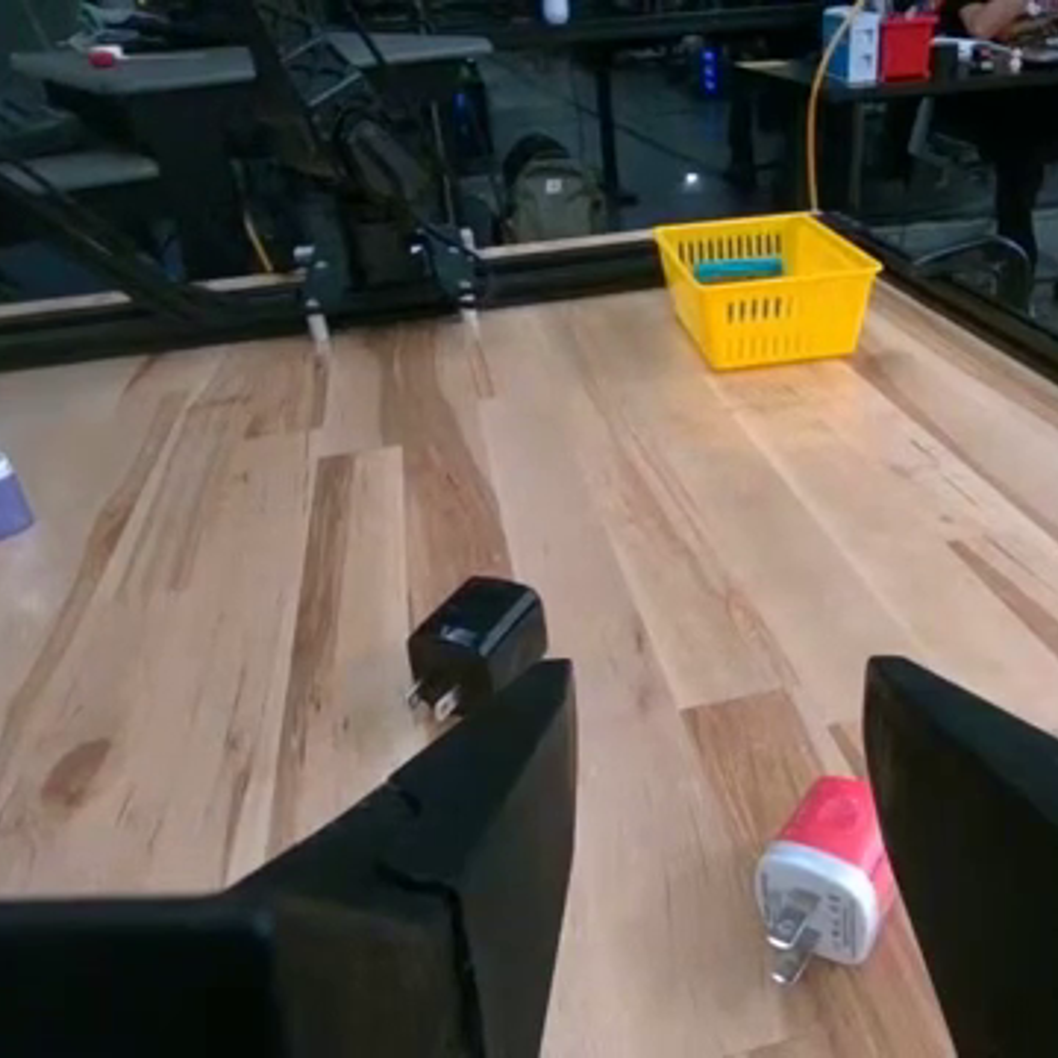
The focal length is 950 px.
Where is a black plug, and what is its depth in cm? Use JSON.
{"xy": [474, 645], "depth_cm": 30.9}
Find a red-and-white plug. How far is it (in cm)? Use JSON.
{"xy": [821, 880], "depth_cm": 22.1}
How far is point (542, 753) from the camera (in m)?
0.082
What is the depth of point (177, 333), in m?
0.712
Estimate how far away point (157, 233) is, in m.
1.143
